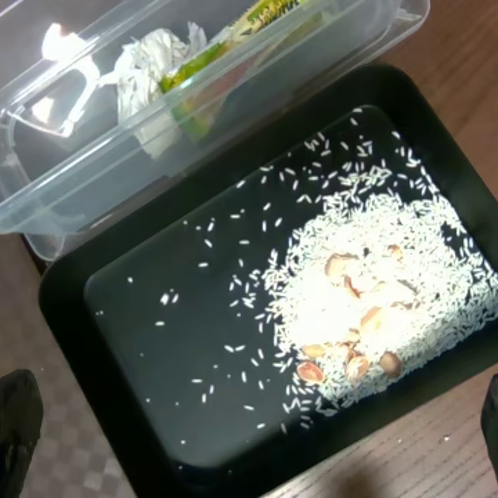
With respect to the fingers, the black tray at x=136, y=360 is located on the left.
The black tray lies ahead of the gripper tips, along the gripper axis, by 18.0 centimetres.
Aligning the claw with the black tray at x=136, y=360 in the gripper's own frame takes 8.5 centimetres to the left and 13.1 centimetres down.
